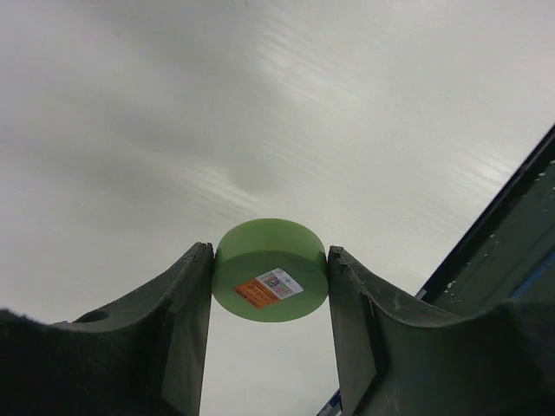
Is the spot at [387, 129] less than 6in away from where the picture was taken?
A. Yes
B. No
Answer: B
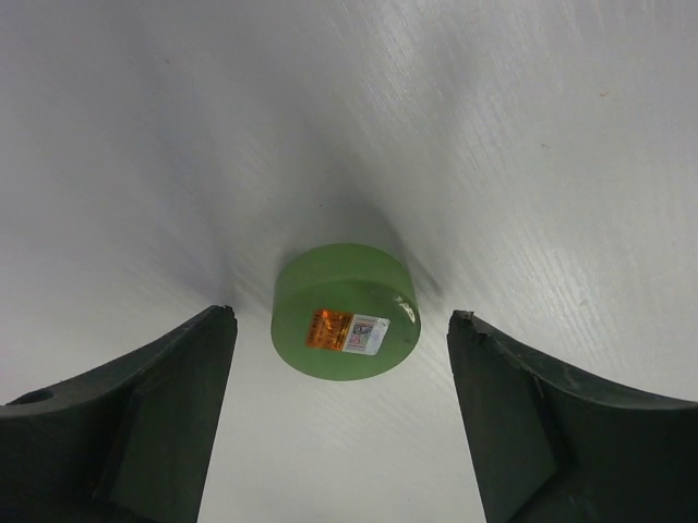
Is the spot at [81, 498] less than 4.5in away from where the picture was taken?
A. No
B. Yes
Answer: B
